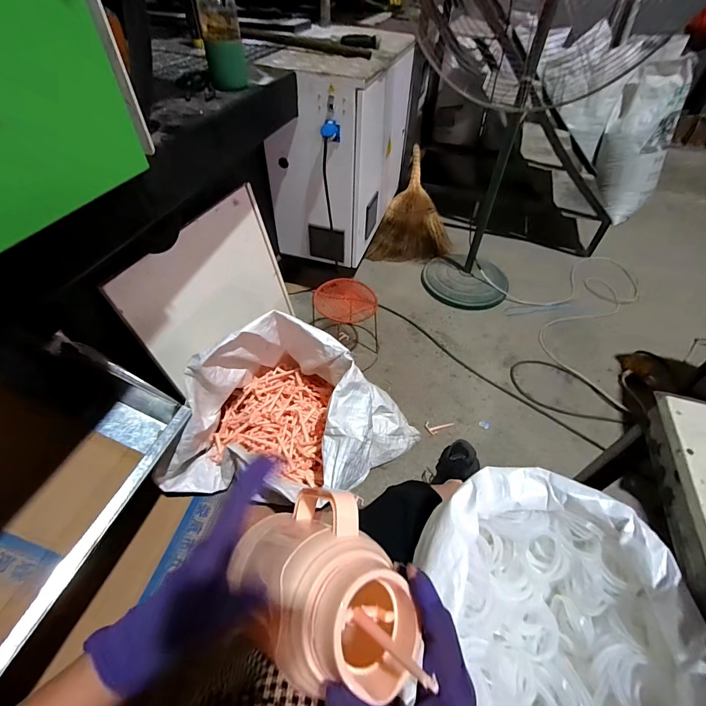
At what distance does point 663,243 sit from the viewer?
5.618 feet

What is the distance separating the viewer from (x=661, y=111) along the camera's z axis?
1.71m

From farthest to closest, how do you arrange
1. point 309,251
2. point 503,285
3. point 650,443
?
1. point 503,285
2. point 309,251
3. point 650,443

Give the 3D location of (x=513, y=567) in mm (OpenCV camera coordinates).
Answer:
(233, 310, 528)

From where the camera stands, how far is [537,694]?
1.542 feet

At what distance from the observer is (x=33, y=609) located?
1.810ft

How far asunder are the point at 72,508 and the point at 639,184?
2708mm

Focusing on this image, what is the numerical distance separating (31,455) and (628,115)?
2775 mm

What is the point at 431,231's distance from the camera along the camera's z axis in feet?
5.88

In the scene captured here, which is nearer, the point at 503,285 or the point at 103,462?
the point at 103,462

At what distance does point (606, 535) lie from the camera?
0.52 m

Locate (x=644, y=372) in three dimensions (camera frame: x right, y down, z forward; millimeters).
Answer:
(1084, 71, 1330)

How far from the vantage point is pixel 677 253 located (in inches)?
63.71

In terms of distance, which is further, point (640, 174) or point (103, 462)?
point (640, 174)

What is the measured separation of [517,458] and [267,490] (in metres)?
0.76

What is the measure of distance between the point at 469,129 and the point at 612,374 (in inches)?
59.62

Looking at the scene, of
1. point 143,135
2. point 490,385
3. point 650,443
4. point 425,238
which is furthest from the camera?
point 425,238

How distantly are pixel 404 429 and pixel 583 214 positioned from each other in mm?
1509

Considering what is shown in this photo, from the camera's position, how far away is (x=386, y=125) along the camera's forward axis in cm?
132.5

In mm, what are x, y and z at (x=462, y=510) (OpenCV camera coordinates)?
(154, 221, 513)

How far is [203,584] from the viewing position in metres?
0.76

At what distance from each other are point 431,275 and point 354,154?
0.70 m

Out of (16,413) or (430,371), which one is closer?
(16,413)
